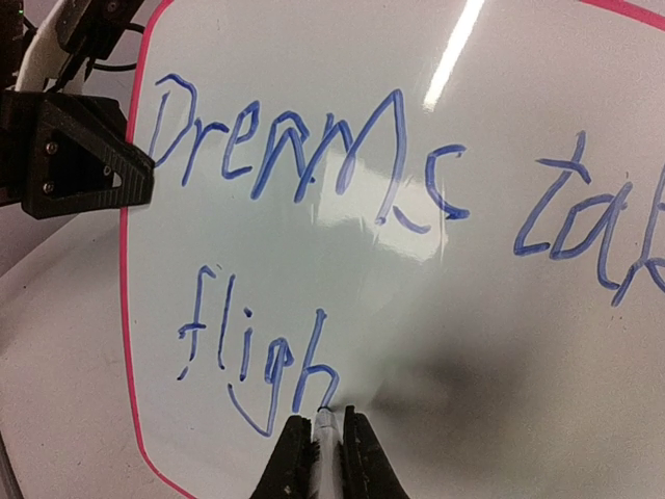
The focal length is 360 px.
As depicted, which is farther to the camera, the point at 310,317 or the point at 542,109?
the point at 310,317

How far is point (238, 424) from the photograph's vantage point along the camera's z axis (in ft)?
0.511

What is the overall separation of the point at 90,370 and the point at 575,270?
0.387m

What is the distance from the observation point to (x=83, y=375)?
0.948ft

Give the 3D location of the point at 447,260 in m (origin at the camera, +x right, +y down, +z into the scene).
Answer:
(0.038, 0.003, 0.108)

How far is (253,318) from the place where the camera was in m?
0.141

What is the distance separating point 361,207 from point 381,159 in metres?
0.017

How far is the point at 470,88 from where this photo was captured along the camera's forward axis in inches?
3.79

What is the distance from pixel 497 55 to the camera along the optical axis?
0.091m

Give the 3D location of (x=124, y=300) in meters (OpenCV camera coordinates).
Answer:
(-0.110, 0.028, 0.174)

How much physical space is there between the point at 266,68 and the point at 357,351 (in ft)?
0.360

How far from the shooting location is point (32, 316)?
347 mm

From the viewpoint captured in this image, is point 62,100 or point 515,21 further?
point 62,100

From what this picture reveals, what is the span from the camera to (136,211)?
15.9cm

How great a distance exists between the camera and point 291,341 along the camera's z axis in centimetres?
13.5

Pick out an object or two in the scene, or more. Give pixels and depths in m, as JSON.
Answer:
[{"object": "white marker", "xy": [326, 442], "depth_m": 0.081}]

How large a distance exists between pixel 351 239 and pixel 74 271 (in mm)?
440

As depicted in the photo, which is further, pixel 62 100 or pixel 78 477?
pixel 78 477
